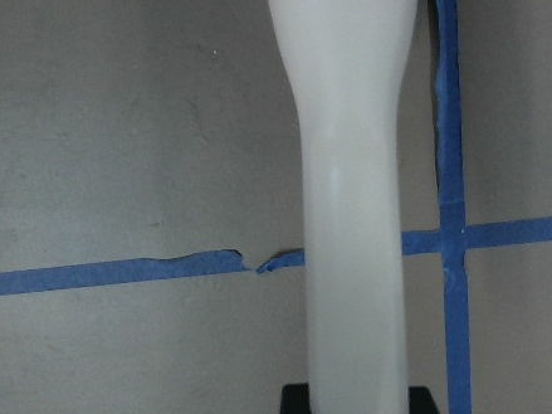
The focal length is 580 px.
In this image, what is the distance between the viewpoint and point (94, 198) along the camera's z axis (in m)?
0.231

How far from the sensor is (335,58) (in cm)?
13.5

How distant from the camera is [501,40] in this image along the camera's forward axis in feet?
0.656

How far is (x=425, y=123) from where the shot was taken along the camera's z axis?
0.693ft

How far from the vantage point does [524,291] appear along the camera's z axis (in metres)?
0.228

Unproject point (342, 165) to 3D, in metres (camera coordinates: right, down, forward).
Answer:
(0.016, -0.010, 0.135)

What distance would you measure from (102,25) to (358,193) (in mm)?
127

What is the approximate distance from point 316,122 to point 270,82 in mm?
78

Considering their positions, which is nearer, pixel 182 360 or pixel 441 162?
pixel 441 162

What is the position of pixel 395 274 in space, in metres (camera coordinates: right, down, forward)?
(0.028, 0.016, 0.135)

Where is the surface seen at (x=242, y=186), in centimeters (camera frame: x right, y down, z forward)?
(-1.3, -0.8, 22.4)

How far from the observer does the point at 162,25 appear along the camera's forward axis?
209mm

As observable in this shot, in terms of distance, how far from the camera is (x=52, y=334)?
0.251 m

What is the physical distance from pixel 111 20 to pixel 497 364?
0.203 m

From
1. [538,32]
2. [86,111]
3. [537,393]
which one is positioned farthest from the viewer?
[537,393]

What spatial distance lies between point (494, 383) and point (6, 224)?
8.30 inches

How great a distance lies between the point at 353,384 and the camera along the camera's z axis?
13.2cm

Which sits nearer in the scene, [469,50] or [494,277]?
[469,50]

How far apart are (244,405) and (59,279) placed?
3.71 inches

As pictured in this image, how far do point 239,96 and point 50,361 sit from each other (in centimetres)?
14.1

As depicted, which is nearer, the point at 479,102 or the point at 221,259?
the point at 479,102

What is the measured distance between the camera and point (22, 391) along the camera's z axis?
0.262 meters

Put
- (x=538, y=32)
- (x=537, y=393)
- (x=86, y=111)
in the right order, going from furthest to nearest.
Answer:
(x=537, y=393) > (x=86, y=111) > (x=538, y=32)
